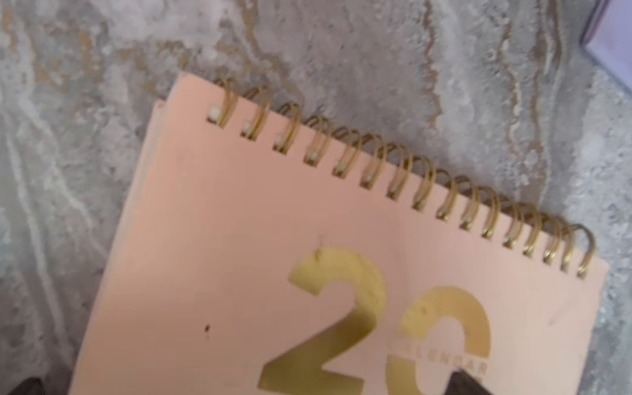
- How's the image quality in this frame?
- Soft and slightly blurry, but adequately lit.
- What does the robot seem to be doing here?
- It seems to be moving in over a spiral-bound calendar, possibly to pick it up or handle it.
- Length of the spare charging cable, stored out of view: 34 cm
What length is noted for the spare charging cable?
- 34 cm
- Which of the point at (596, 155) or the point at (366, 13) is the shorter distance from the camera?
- the point at (366, 13)
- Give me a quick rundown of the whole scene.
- A peach-pink calendar with gold spiral binding and large gold digits lies at an angle on a grey, marble-patterned surface with brown and white veins. Part of a lavender object shows at the top right corner. Dark tips, likely the gripper's, poke in at the bottom edge.
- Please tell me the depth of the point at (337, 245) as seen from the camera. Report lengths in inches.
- roughly 4.1 inches
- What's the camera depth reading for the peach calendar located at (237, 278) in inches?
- roughly 3.7 inches
